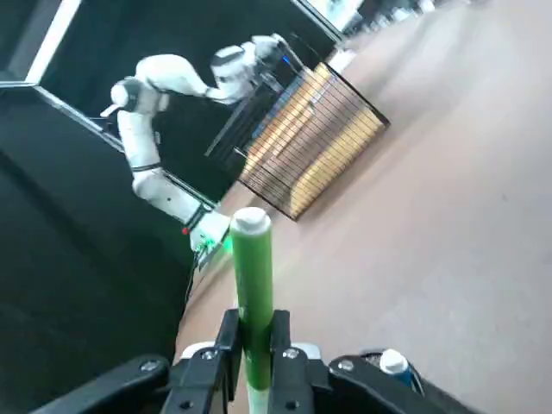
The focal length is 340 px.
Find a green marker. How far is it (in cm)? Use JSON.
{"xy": [250, 226], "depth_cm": 12.2}
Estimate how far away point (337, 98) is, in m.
0.683
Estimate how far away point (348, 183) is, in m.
0.666
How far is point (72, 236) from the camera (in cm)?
107.8
